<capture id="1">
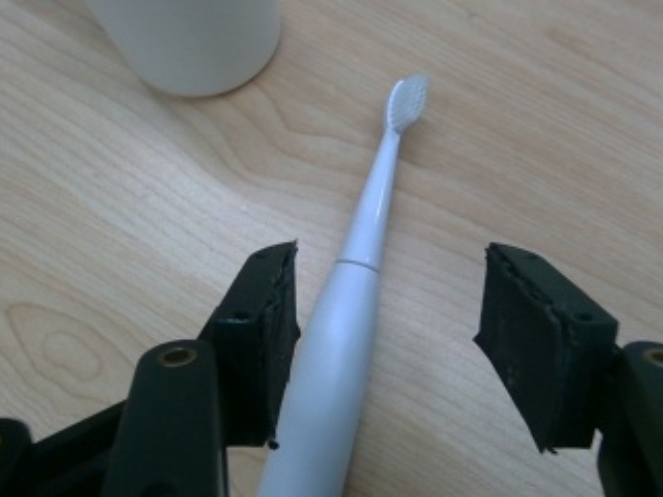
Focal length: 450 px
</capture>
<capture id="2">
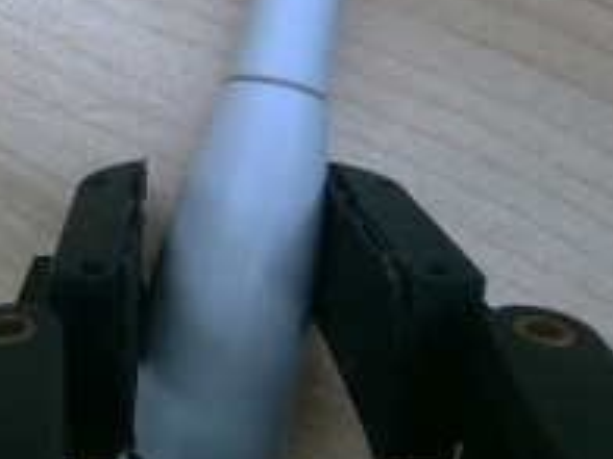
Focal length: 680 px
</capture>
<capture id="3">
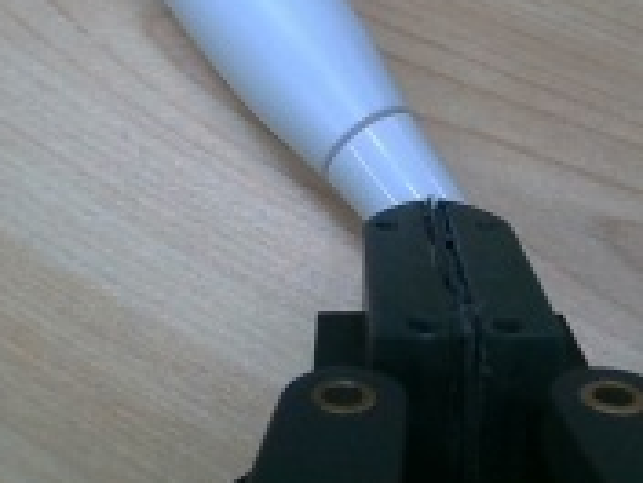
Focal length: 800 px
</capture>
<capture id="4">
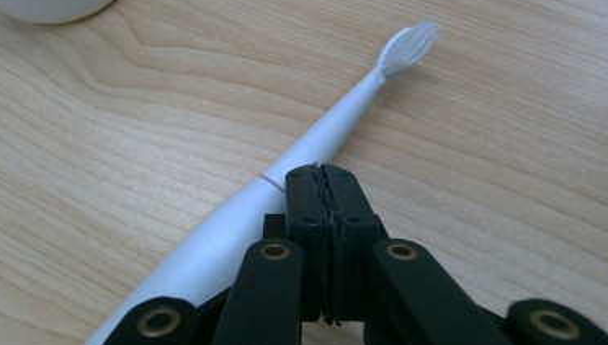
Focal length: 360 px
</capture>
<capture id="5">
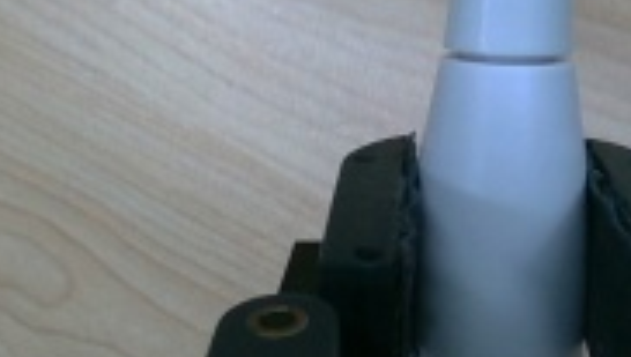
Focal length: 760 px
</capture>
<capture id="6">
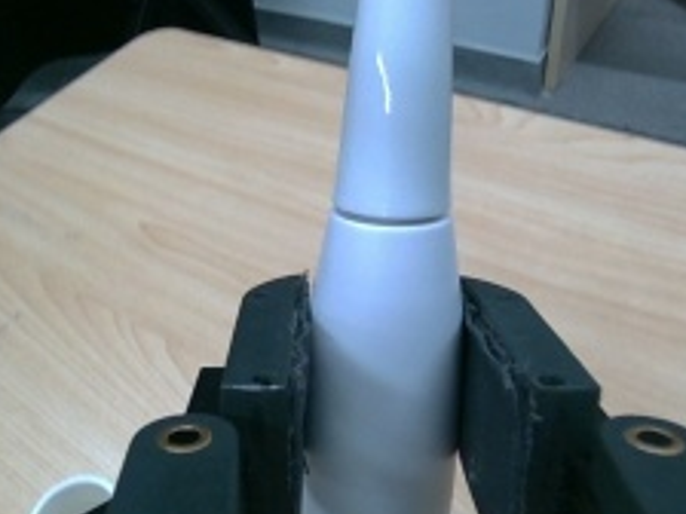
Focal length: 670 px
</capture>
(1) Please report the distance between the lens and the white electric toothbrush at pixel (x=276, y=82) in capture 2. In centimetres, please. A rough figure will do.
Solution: 9 cm.
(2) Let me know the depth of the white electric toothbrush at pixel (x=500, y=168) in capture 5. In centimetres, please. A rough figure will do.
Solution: 9 cm.
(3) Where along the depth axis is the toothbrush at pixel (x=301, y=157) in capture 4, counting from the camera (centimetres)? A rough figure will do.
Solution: 10 cm.
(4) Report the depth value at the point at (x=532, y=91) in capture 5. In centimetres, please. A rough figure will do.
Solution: 8 cm.
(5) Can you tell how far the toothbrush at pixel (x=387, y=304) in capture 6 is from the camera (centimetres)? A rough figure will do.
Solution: 9 cm.
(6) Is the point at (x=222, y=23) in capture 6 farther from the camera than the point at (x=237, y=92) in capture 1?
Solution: Yes.
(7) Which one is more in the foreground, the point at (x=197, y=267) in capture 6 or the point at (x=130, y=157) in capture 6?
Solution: The point at (x=197, y=267) in capture 6.
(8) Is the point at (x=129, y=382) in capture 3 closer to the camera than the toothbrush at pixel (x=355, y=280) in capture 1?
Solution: Yes.
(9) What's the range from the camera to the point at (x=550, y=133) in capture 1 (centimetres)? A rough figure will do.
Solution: 18 cm.
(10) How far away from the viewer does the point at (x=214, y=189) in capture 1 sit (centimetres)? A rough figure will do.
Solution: 18 cm.
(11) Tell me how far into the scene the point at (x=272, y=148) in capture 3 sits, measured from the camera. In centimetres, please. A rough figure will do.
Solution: 14 cm.
